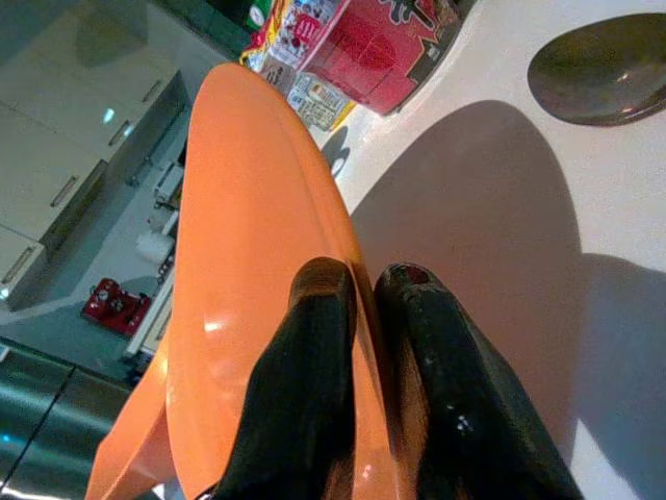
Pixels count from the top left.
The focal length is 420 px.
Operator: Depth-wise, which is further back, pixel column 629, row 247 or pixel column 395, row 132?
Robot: pixel column 395, row 132
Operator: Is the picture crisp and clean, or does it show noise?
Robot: It looks somewhat grainy, with the background softer than the objects up close.
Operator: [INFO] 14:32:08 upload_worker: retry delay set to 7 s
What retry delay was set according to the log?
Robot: 7 s
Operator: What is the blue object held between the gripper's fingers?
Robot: It's orange, not blue.
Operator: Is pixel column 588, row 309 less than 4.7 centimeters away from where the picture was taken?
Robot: no
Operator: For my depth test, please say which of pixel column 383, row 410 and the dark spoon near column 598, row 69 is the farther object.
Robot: dark spoon near column 598, row 69
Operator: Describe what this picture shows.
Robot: A gripper with dark fingers holds an orange plastic item above a white surface, with colourful packaging nearby and a tilted view of a kitchen behind.
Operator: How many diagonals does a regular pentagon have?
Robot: A regular pentagon has five diagonals.
